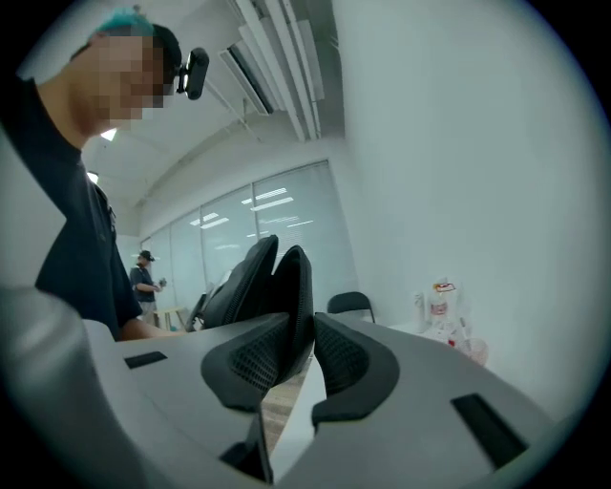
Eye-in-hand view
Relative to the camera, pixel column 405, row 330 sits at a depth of 57 cm.
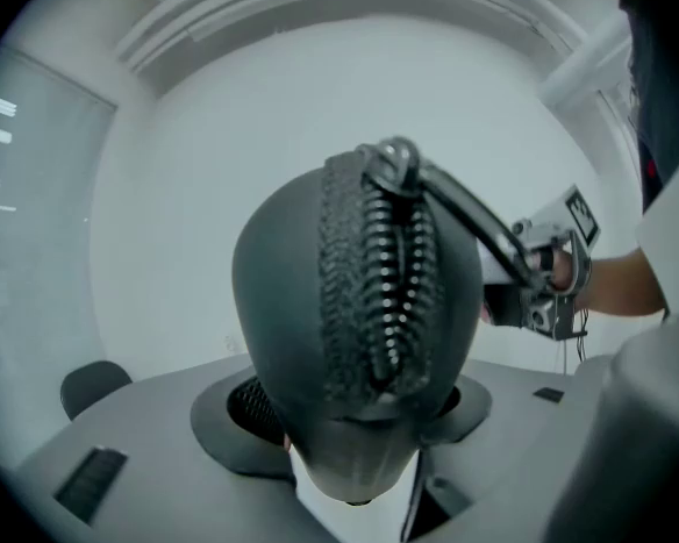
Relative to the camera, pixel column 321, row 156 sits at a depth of 57 cm.
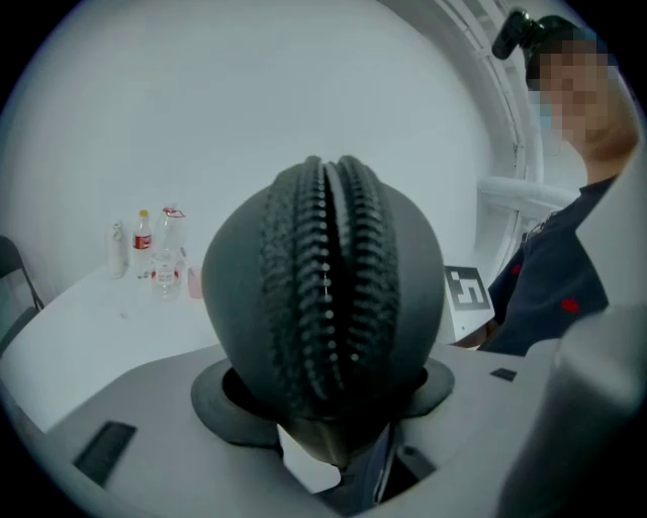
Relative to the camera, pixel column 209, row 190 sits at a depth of 41 cm.
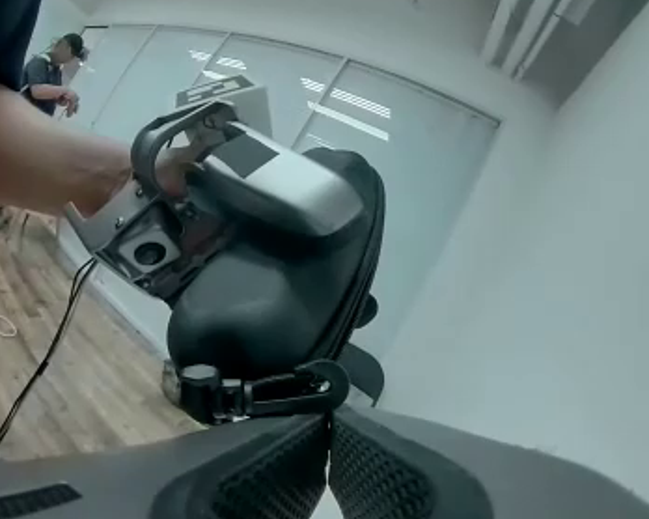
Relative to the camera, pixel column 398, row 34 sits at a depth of 171 cm.
